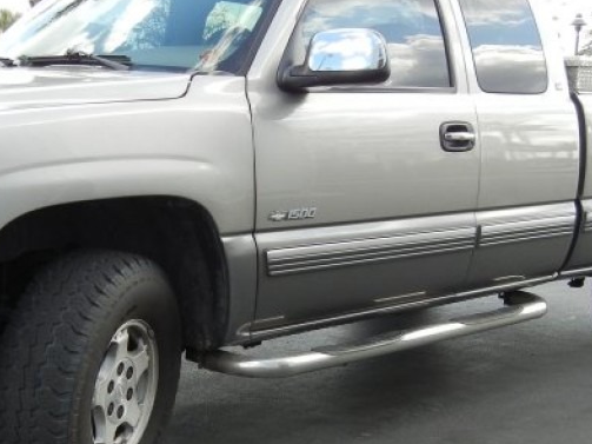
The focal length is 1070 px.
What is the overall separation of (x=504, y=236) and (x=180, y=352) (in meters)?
1.82

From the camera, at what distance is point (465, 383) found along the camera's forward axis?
5.53m

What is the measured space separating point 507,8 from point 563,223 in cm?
105

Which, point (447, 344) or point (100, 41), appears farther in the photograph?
point (447, 344)

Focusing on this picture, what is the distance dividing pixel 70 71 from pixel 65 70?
0.04 metres

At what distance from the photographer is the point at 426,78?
15.1ft

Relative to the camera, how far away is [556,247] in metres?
5.31

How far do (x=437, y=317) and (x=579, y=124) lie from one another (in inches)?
73.5

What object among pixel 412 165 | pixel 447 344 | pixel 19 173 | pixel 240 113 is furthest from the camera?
pixel 447 344

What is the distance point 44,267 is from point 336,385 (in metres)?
2.41

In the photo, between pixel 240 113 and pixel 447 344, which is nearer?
pixel 240 113

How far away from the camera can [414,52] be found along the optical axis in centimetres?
458

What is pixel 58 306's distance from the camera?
322 cm

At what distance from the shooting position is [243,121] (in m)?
3.70

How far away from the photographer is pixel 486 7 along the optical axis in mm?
5087

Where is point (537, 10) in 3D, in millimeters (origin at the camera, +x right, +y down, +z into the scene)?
(1175, -1030, 5449)

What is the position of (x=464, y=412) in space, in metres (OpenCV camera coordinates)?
(0.78, 0.89, 5.00)

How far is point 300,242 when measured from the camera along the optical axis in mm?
3923

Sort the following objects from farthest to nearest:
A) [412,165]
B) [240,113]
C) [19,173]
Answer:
[412,165] > [240,113] > [19,173]

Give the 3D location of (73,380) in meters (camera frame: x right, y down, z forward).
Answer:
(-0.67, 0.48, 3.16)

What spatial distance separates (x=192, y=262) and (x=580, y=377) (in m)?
2.80

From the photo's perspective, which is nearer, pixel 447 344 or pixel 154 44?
pixel 154 44

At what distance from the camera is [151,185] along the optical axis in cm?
341
